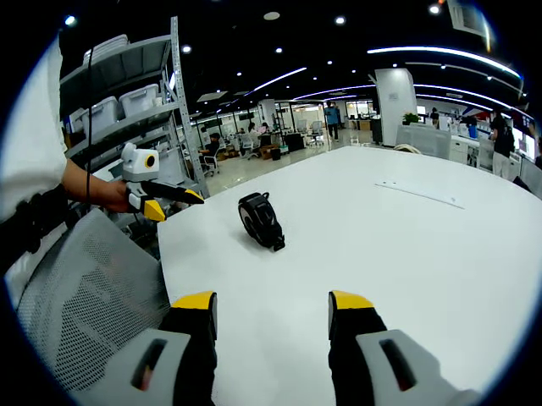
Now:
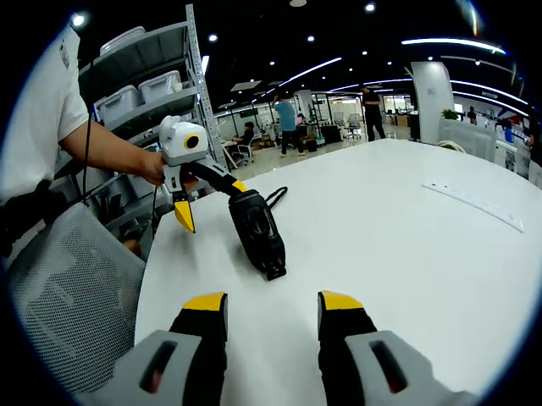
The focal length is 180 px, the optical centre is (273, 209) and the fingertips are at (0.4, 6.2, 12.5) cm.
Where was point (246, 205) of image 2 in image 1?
[256, 203]
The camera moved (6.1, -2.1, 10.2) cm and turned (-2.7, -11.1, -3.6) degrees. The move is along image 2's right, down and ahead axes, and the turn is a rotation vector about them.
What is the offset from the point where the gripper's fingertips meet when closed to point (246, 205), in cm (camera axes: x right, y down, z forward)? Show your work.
Match in image 1: (256, 203)
Lens distortion: small
With the camera's turn undone = (256, 203) rotated by (2.7, 11.1, 3.6) degrees = (292, 195)
Parallax in x = 292 - 246 = 46 px
Pixels from centre = 292 - 273 = 19 px
Depth = (focal length · move right - pixels from centre · move ahead) / parallax = (180 · 6.1 - 19 · 10.2) / 46 = (1098 - 193.8) / 46 = 904.2 / 46 = 19.7 cm
Right of the camera = (x - centre x) · depth / focal length = (246 - 273) · 19.7 / 180 = -3.0 cm
Down from the camera = (y - centre y) · depth / focal length = (205 - 209) · 19.7 / 180 = -0.4 cm
Offset = (right, down, depth) - fingertips = (-3.0, -0.4, 19.7) - (0.4, 6.2, 12.5) = (-3.4, -6.6, 7.2) cm
Between the fingers? no
